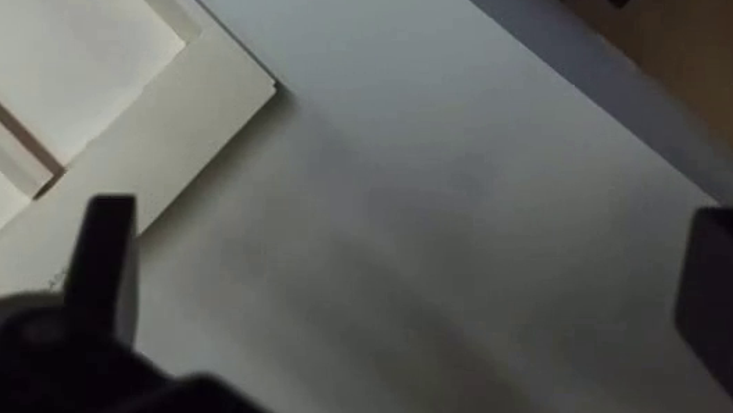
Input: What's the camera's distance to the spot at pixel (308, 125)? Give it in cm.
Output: 42.6
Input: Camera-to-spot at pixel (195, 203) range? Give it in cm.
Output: 40.6
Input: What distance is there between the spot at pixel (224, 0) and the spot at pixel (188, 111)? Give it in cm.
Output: 6.4
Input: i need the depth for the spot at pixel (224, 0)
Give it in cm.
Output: 41.6
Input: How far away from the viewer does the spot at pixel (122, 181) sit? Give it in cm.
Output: 36.6
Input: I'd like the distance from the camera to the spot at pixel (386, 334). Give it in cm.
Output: 43.3
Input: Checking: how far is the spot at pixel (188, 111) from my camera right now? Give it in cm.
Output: 37.7
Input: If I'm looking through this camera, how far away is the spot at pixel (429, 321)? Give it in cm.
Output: 44.0
